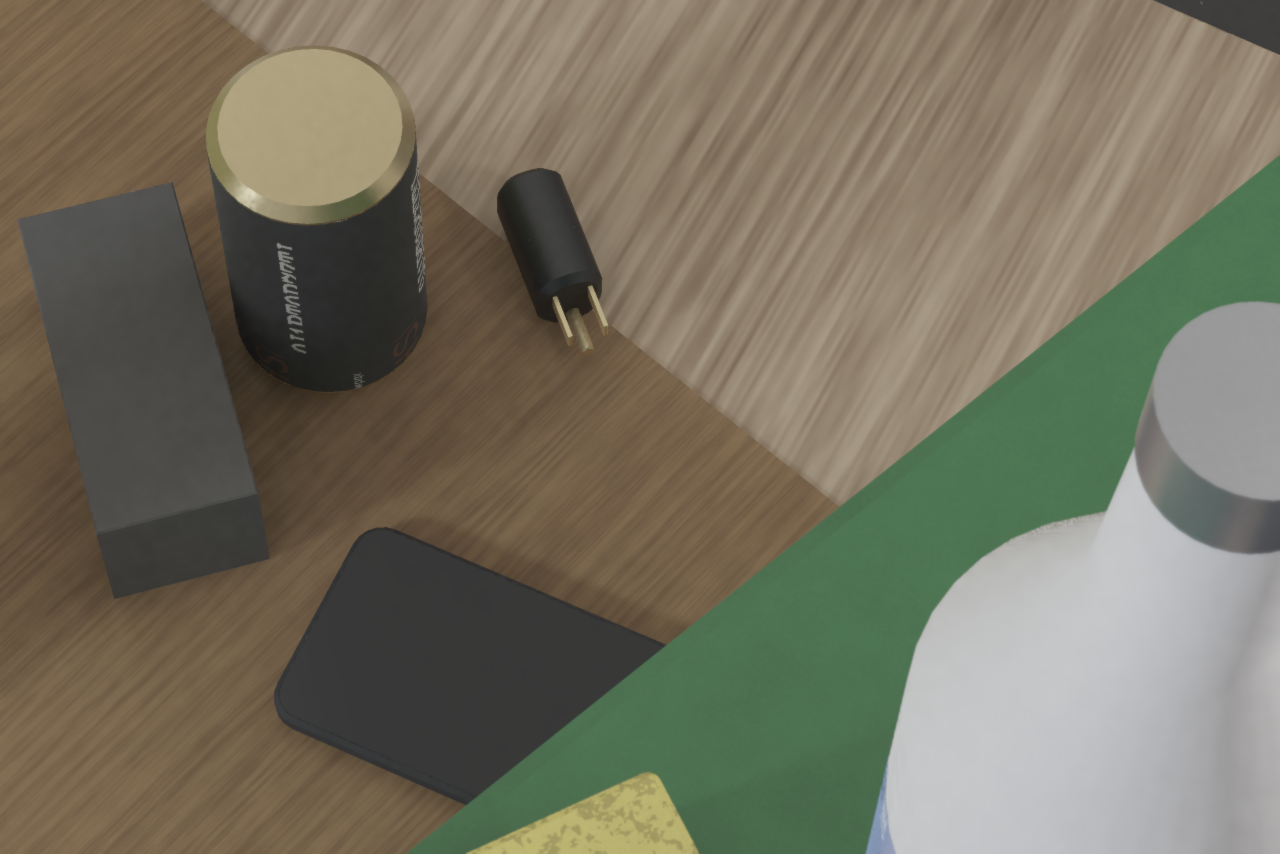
Where along the depth axis is pixel column 355, row 325, counting from the camera (cm)? Reply in plain English.
Maybe 113.6 cm.
Where along the depth axis is the block at column 144, row 390, counting from the camera (cm)? Reply in plain English.
Maybe 112.0 cm.
Where along the depth axis is pixel column 1221, row 630, counting from the camera (cm)? Reply in plain English.
Maybe 49.4 cm.
Where along the depth axis is the plug at column 552, row 252, counting from the camera (cm)? Reply in plain English.
Maybe 117.1 cm.
Where along the depth axis is the can at column 320, row 216, counting from the camera (cm)? Reply in plain English.
Maybe 107.2 cm.
Where along the depth axis is pixel column 466, row 615, counting from the camera (cm)? Reply in plain English.
Maybe 113.3 cm.
Between pixel column 466, row 615 and the can at column 320, row 216, what's the distance (cm)? Reply in plain English.
approx 14.7 cm
